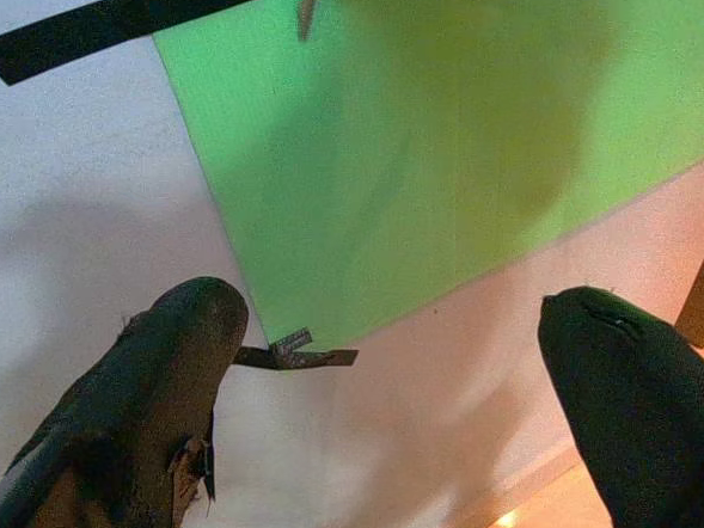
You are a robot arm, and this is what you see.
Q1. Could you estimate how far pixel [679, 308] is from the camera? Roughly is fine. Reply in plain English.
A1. Depth: 72 centimetres.

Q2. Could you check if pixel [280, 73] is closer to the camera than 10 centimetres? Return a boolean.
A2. false

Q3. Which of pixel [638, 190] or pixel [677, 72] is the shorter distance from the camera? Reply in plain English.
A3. Pixel [677, 72] is nearer.

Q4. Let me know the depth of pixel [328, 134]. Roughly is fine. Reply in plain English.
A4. It's 27 centimetres away.

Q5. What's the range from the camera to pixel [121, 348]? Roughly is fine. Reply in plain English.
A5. Around 7 centimetres.

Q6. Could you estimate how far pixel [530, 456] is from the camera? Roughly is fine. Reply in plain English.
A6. 70 centimetres or so.

